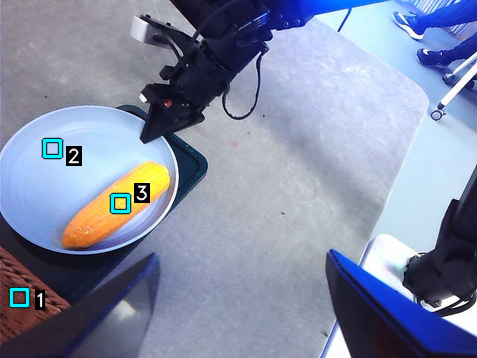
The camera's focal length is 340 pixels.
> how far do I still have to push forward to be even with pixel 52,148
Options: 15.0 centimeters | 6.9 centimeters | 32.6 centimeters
32.6 centimeters
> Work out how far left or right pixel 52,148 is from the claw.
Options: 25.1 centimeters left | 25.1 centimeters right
25.1 centimeters left
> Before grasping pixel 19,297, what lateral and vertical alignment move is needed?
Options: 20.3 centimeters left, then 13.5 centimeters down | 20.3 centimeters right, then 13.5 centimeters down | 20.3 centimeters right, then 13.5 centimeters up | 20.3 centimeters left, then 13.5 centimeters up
20.3 centimeters left, then 13.5 centimeters down
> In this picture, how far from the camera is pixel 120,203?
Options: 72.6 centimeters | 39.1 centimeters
39.1 centimeters
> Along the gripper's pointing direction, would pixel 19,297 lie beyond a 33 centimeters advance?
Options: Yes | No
No
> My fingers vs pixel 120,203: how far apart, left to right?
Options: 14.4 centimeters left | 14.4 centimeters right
14.4 centimeters left
